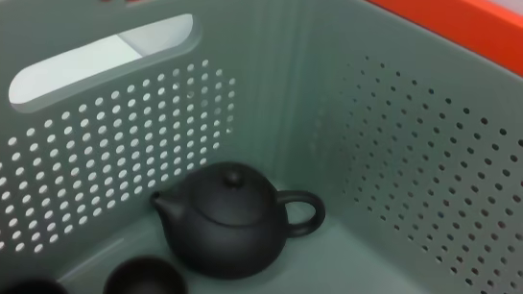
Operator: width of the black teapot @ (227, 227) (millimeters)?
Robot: Just about 80 millimeters.
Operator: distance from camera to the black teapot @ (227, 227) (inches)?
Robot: It's 13.8 inches away.
